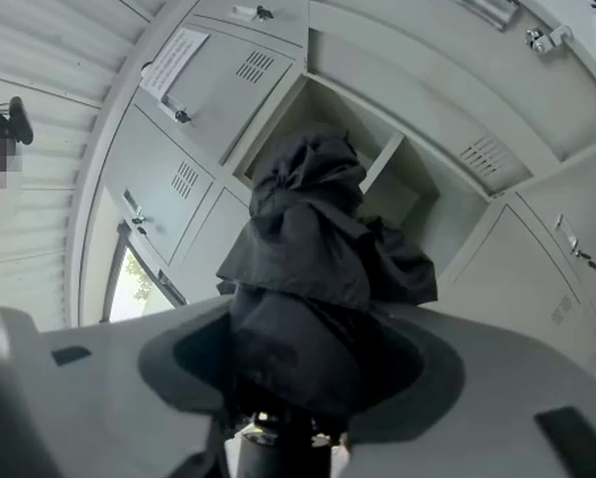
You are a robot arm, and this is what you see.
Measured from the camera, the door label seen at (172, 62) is 33.9 centimetres away.
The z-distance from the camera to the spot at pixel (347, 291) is 9.5 centimetres.
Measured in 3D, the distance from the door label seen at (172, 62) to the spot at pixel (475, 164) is 72.0 centimetres.
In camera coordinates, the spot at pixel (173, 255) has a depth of 44.3 centimetres.
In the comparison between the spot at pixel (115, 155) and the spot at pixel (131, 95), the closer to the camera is the spot at pixel (115, 155).
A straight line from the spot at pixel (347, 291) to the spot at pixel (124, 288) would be 256.5 centimetres long.
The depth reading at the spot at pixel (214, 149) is 35.0 centimetres.
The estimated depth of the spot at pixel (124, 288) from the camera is 176.1 centimetres.
